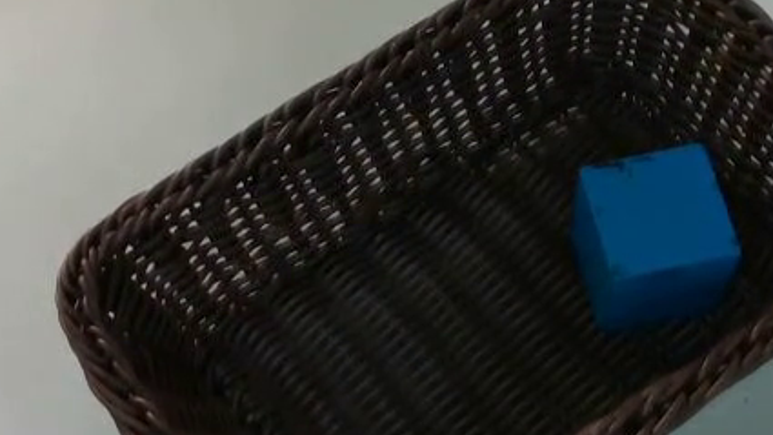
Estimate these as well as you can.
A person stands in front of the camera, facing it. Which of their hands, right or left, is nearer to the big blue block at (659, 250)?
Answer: left
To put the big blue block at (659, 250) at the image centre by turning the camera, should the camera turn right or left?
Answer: right
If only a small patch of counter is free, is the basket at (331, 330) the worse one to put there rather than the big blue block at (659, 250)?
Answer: yes
